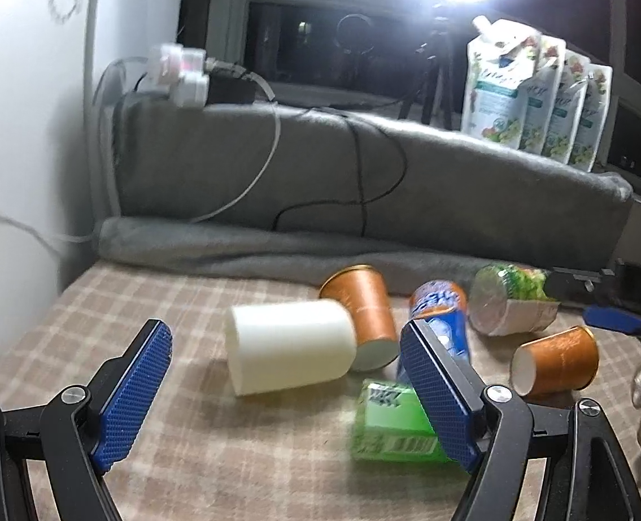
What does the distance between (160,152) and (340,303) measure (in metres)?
0.29

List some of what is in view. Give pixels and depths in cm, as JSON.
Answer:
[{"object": "orange cup", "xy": [363, 312], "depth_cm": 31.2}, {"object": "checked tablecloth", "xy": [134, 307], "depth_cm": 33.4}, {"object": "white cup", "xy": [290, 343], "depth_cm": 25.1}, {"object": "power strip", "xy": [185, 76], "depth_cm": 34.0}, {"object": "grey padded wall", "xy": [377, 189], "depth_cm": 41.7}]

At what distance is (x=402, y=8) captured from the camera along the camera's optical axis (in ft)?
2.98

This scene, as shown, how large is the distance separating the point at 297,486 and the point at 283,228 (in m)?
0.32

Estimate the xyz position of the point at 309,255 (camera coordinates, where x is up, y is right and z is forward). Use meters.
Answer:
(0.006, -0.013, 0.427)

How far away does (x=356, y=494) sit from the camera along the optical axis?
204 millimetres

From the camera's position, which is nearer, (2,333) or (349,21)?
(2,333)

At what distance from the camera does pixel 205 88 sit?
355mm

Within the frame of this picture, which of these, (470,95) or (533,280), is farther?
(470,95)

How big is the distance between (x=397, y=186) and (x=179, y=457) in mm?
370

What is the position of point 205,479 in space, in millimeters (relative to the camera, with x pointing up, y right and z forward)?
(-152, -73, 194)

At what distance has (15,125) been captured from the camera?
0.24m

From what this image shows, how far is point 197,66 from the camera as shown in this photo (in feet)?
1.18

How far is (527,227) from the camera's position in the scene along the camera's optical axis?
44.6 centimetres

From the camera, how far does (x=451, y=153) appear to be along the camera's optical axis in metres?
0.40

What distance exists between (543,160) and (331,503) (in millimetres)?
493

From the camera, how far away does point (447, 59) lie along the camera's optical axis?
0.42 meters
